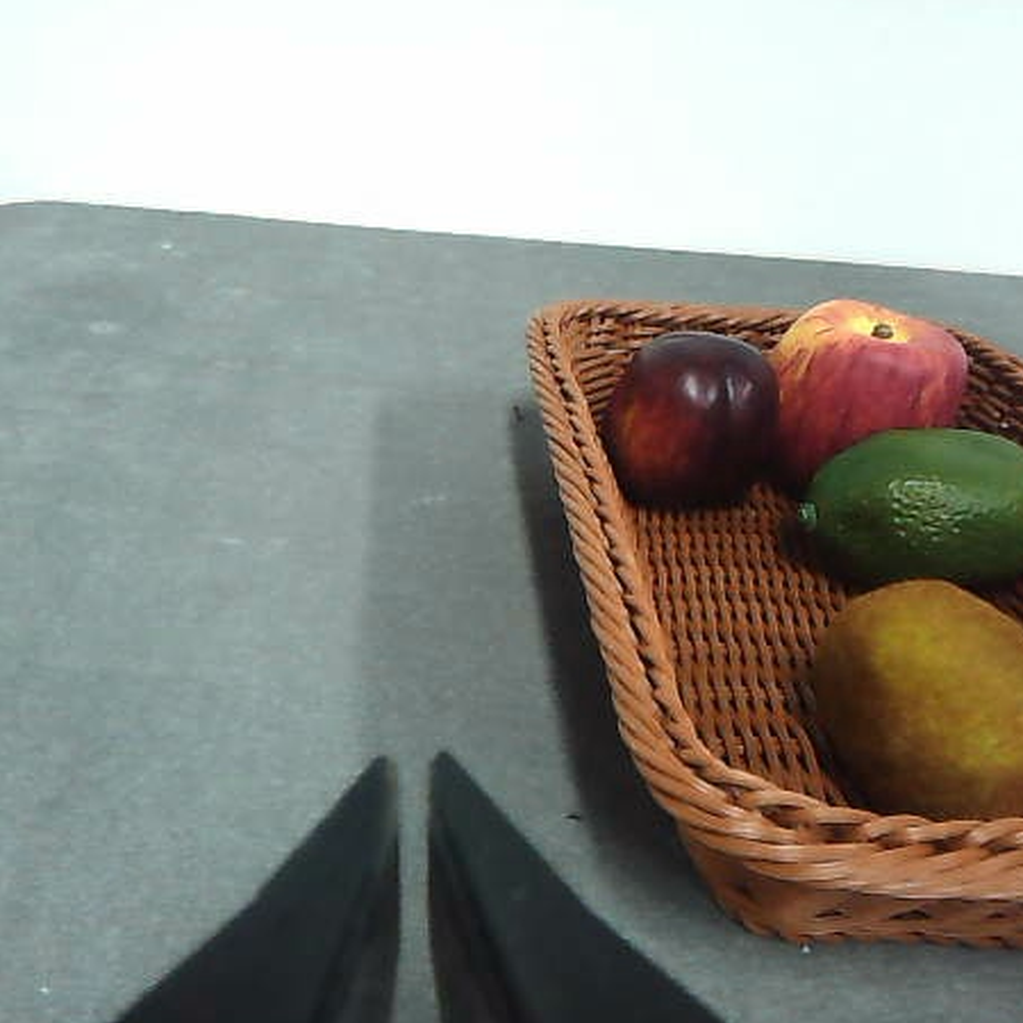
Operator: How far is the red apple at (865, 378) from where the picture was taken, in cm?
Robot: 36.6
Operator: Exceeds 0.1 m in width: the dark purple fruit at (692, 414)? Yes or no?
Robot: No
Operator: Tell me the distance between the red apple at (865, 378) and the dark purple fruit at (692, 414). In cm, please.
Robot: 6.2
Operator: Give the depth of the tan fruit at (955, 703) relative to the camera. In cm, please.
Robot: 24.5
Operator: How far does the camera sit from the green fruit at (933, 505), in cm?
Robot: 32.8
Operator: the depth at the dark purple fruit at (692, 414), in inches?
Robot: 14.4
